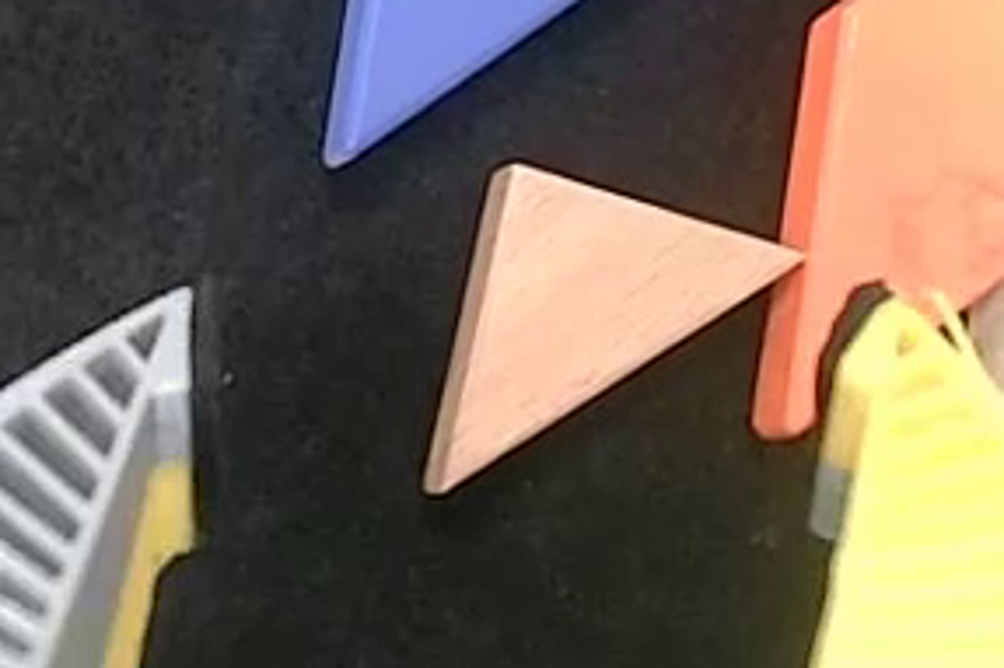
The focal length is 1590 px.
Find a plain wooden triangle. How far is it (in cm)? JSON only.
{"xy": [592, 327], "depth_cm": 17.0}
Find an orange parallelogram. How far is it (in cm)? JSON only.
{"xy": [925, 134], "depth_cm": 18.0}
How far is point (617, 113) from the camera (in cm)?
17.7
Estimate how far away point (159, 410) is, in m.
0.123
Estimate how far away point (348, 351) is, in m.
0.165
